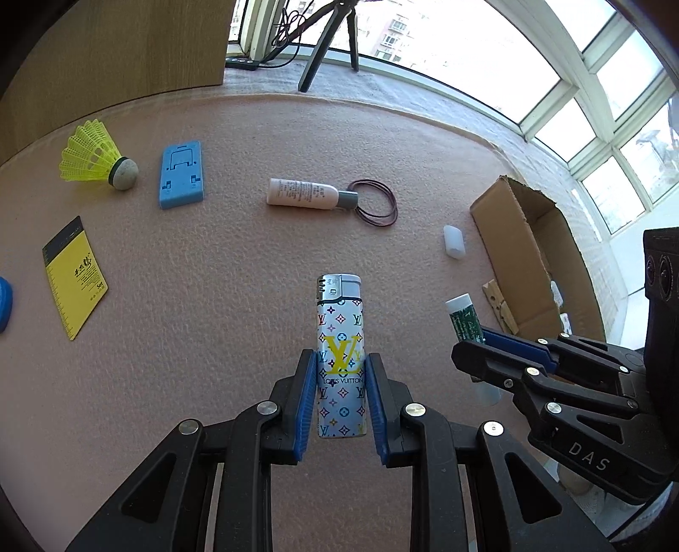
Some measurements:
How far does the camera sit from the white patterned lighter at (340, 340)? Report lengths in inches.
4.7 inches
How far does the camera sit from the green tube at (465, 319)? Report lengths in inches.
5.1 inches
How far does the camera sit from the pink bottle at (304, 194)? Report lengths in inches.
7.2 inches
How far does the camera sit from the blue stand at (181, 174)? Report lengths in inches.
6.6 inches
